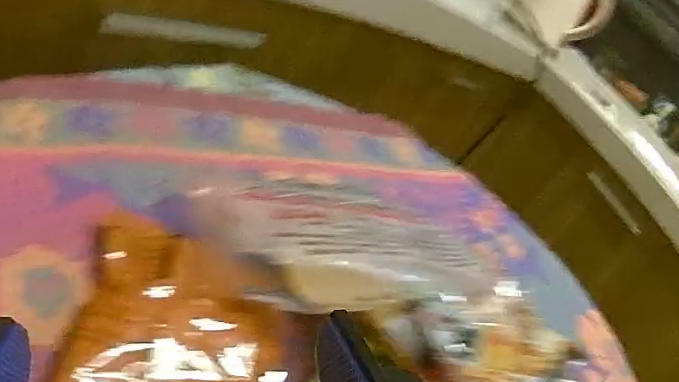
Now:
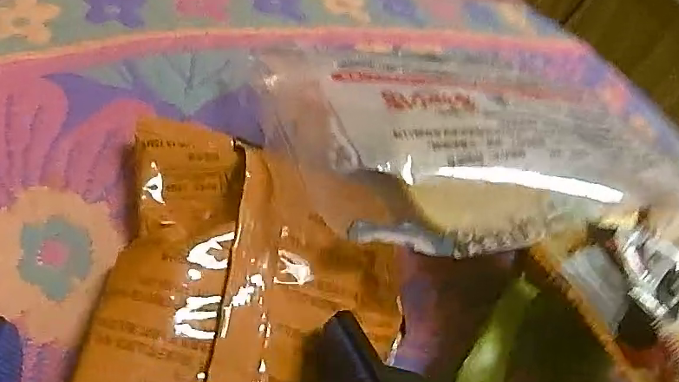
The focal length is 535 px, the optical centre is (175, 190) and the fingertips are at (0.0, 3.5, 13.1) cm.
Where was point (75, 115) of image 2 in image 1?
[63, 199]
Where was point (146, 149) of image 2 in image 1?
[112, 229]
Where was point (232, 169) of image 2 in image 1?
[169, 247]
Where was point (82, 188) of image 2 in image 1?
[66, 249]
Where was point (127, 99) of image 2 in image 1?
[99, 192]
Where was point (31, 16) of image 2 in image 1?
[31, 119]
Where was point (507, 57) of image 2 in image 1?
[384, 185]
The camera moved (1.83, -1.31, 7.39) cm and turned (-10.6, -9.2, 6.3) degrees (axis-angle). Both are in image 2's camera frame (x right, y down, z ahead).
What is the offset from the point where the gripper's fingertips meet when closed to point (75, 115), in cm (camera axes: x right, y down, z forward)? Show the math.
In image 1: (63, 199)
Lens distortion: small
Corrected for the turn = (63, 199) rotated by (10.6, 9.2, -6.3) degrees = (146, 108)
Disparity in x = 146 - 75 = 71 px
Pixels from centre = 146 - 175 = -29 px
Depth = (focal length * move right - pixels from centre * move ahead) / disparity = (535 * 1.83 - (-29) * 7.39) / 71 = (979.05 - (-214.31)) / 71 = 1193.36 / 71 = 16.8 cm
Right of the camera = (x - centre x) * depth / focal length = (75 - 175) * 16.8 / 535 = -3.1 cm
Down from the camera = (y - centre y) * depth / focal length = (115 - 190) * 16.8 / 535 = -2.4 cm
From the fingertips = (right, down, depth) - fingertips = (-3.1, -2.4, 16.8) - (0.0, 3.5, 13.1) = (-3.1, -5.9, 3.7) cm
Would closing now pinch that exact spot? no
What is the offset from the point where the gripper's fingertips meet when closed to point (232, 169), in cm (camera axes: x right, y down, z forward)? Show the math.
In image 1: (169, 247)
Lens distortion: small
Corrected for the turn = (169, 247) rotated by (10.6, 9.2, -6.3) degrees = (256, 143)
Disparity in y = 143 - 169 = -26 px
Pixels from centre = 143 - 190 = -47 px
Depth = (focal length * move down - pixels from centre * move ahead) / disparity = (535 * (-1.31) - (-47) * 7.39) / (-26) = (-700.85 - (-347.33)) / (-26) = -353.52 / (-26) = 13.6 cm
Right of the camera = (x - centre x) * depth / focal length = (232 - 175) * 13.6 / 535 = 1.4 cm
Down from the camera = (y - centre y) * depth / focal length = (169 - 190) * 13.6 / 535 = -0.5 cm
From the fingertips = (right, down, depth) - fingertips = (1.4, -0.5, 13.6) - (0.0, 3.5, 13.1) = (1.4, -4.0, 0.5) cm
Would closing now pinch that exact spot? no
